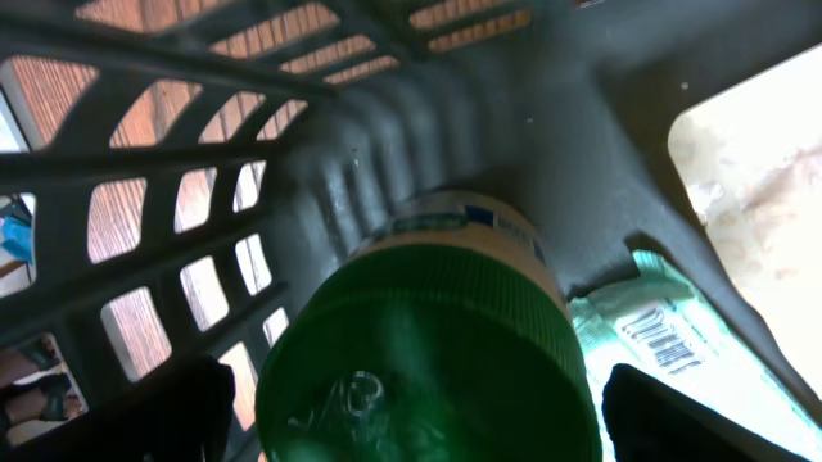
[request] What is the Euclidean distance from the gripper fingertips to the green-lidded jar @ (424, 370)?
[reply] 0.025 metres, roughly.
